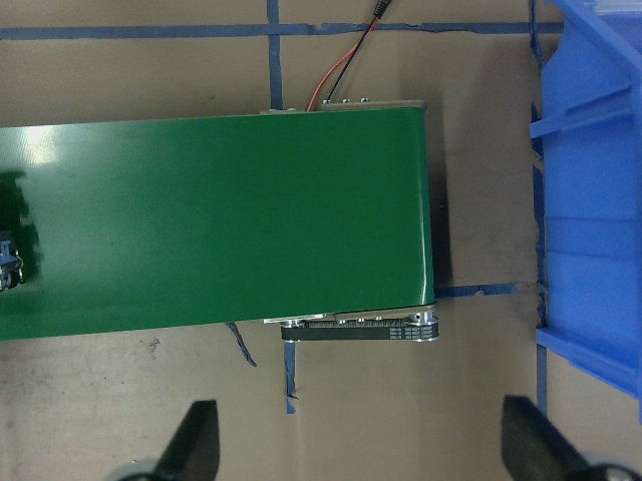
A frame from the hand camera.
Next: the spot at [333, 120] or the spot at [106, 398], which is closer to the camera? the spot at [333, 120]
What depth would a depth sensor at the camera report for the spot at [444, 15]? around 414mm
How far is the spot at [509, 430] from the spot at [444, 15]? around 379mm
the spot at [583, 175] or the spot at [509, 430] nearer to camera the spot at [509, 430]
So how far away from us is the spot at [610, 214] in this picture? around 340mm
